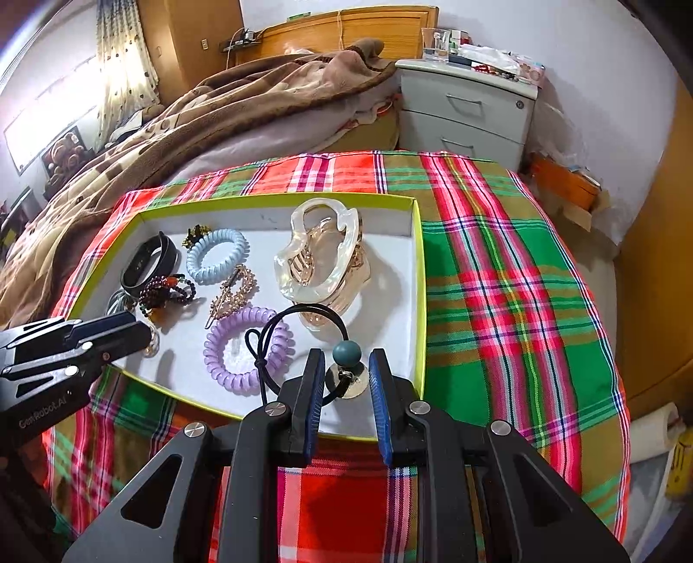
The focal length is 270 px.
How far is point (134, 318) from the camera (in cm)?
15.0
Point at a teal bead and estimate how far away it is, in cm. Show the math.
Position in the image: (347, 352)
Endpoints: (332, 354), (361, 354)
Apparent span = 361 - 332 = 29 px
True span ~ 1.3 cm
Distance = focal length * true span / apparent span = 270 * 1.3 / 29 = 12.1 cm
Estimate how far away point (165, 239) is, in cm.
19.5
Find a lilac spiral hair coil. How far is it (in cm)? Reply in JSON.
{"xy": [249, 315], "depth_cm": 15.4}
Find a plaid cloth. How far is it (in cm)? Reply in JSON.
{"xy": [518, 344], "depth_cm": 13.2}
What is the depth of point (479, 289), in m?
0.160
